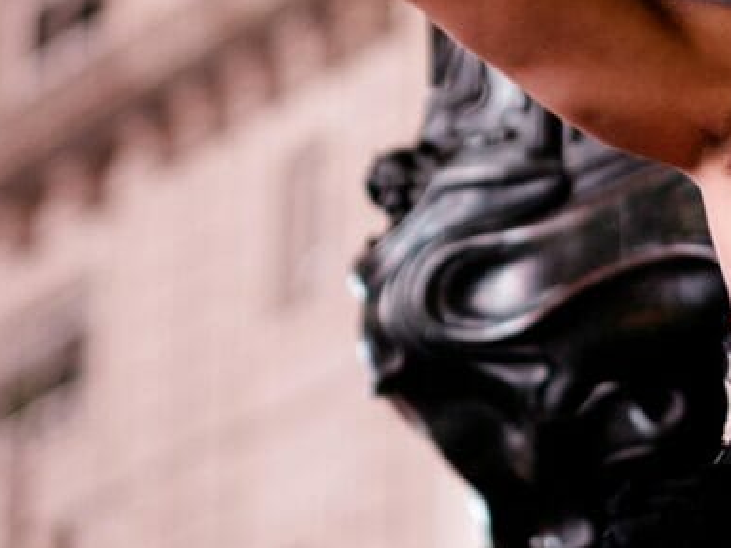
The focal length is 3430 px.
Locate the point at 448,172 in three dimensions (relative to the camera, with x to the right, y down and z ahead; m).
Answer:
(0.14, -0.17, 5.63)

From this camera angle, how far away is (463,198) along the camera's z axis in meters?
5.55

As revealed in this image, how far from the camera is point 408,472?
2352 centimetres

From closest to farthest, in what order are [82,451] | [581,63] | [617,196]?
[581,63]
[617,196]
[82,451]

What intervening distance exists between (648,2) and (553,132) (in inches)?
63.1

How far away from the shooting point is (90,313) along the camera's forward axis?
29586mm

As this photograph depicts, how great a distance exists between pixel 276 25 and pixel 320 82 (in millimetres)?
704

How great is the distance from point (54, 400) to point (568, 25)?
26447mm

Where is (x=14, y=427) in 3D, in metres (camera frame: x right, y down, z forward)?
(-3.09, 1.35, 30.60)

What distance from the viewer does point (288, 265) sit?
87.3 ft

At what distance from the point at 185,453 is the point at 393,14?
4164mm

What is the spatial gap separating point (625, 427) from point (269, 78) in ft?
71.5

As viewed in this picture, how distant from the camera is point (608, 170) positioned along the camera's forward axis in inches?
211

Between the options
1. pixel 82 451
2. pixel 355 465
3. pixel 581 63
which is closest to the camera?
pixel 581 63

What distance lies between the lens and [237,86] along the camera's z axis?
90.5 ft

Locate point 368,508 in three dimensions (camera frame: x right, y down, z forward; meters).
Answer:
(0.02, 1.62, 23.83)

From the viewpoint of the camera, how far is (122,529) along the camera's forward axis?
27737mm

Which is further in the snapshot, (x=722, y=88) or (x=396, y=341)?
(x=396, y=341)

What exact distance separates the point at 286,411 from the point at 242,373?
1.03 m

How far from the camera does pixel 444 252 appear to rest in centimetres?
554

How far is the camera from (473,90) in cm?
571

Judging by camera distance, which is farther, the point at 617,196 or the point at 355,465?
the point at 355,465

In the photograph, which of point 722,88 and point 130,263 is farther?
point 130,263
